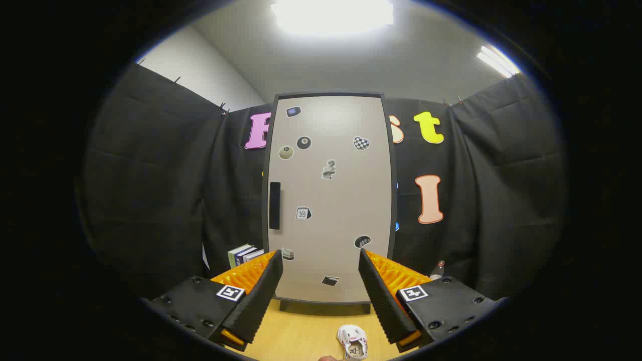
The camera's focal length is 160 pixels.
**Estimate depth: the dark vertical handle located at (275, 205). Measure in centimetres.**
Maybe 43.4 centimetres.

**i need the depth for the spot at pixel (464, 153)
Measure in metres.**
Roughly 0.723 metres from the viewpoint.

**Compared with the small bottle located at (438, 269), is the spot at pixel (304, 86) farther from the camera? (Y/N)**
Y.

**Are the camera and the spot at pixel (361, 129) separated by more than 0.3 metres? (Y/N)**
Y.

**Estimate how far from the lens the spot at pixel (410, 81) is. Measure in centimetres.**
155.3 centimetres.

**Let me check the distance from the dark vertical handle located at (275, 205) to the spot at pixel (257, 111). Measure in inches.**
approx 40.2 inches

